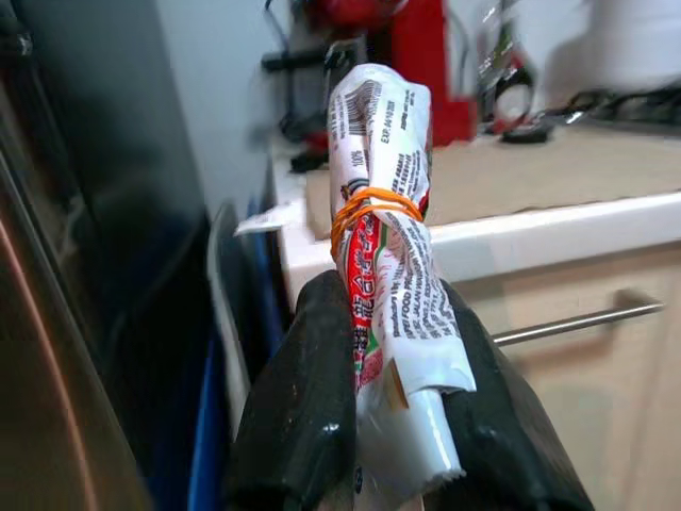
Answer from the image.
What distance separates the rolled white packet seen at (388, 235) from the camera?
9.0 cm.
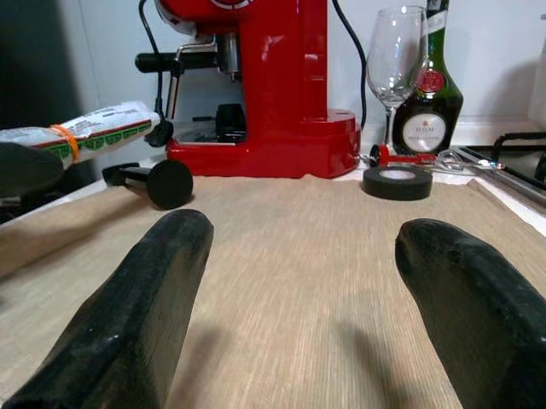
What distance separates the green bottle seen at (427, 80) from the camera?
47.6 cm.
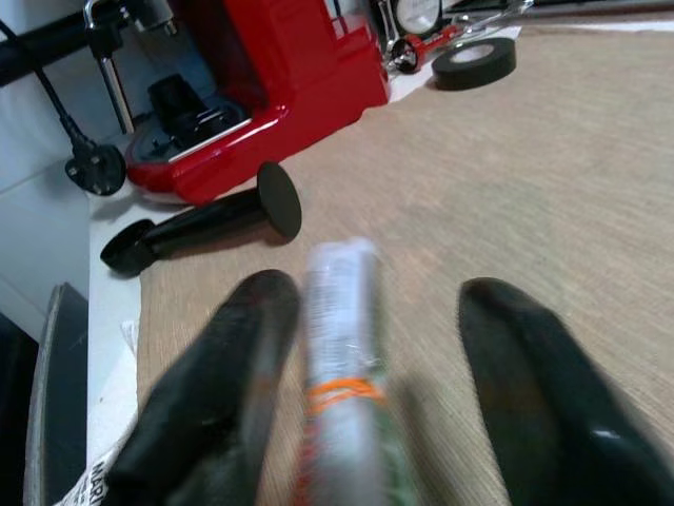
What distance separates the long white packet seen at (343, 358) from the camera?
16.1 cm.
